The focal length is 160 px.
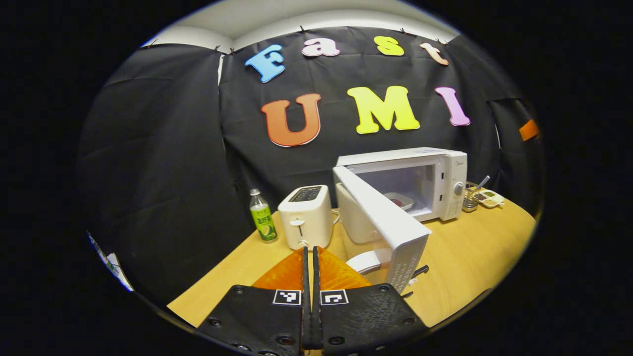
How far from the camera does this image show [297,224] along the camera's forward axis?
0.37 metres

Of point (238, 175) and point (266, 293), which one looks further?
point (238, 175)

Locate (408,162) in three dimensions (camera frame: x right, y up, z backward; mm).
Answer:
(232, 50, -344)

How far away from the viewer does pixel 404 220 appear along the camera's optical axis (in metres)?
0.11

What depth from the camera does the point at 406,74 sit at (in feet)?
1.93

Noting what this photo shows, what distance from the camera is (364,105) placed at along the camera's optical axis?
2.189 feet

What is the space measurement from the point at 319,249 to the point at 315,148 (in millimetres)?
638

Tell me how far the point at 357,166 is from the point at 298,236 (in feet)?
0.81

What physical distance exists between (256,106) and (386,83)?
696mm

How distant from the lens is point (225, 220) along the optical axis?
2.171 feet

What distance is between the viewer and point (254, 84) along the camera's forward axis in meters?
0.67

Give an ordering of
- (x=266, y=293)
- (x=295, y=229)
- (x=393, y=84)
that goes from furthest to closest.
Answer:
(x=393, y=84) > (x=295, y=229) > (x=266, y=293)

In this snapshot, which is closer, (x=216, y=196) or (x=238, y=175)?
(x=216, y=196)

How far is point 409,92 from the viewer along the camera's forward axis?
0.61m

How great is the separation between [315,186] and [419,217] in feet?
1.16

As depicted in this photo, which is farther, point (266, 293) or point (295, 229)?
point (295, 229)

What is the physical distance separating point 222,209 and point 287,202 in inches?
18.04

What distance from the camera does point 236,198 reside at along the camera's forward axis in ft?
2.36

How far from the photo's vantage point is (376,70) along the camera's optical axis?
0.62 meters

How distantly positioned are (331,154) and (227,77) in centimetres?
80.7

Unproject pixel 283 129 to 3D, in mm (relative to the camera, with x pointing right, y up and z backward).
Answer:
(-156, 272, -708)

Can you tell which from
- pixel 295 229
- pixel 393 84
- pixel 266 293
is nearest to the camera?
pixel 266 293

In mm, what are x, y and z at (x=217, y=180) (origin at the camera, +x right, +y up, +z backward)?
(-463, -4, -645)
